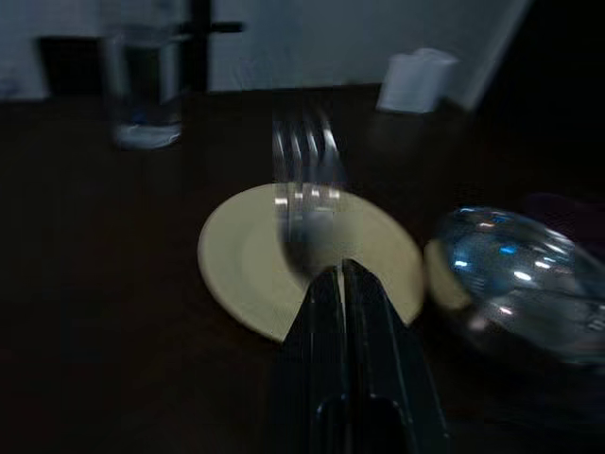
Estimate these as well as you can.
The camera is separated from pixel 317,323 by 81 millimeters.
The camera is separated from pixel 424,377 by 67 millimeters.
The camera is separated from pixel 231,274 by 314 millimeters.
